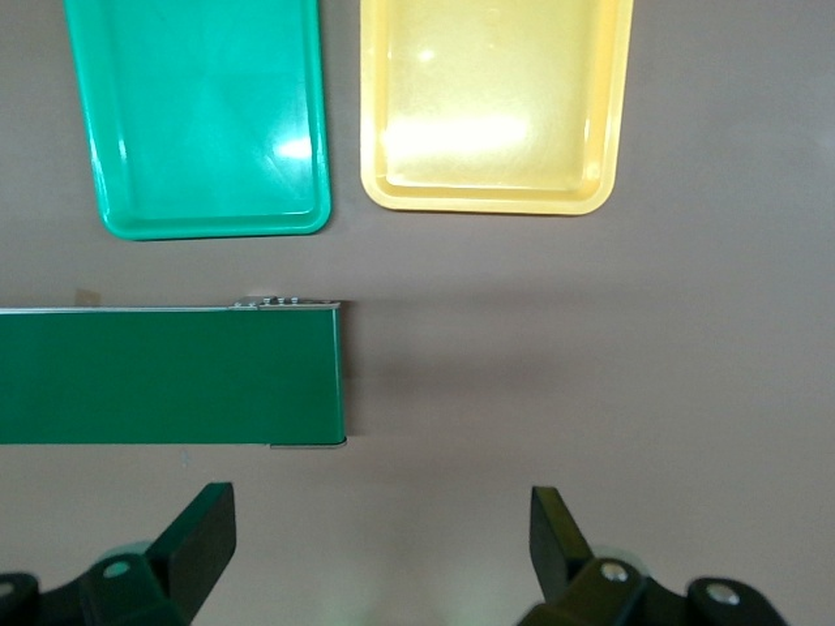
Operator: Tell me how much farther the gripper must advance to line up with the long dark green belt at [171, 373]. Measure in centimetres. Just the number.
Robot: 36.6
Operator: Left or right: which way must the jaws travel to line up with the long dark green belt at [171, 373]?
Robot: left
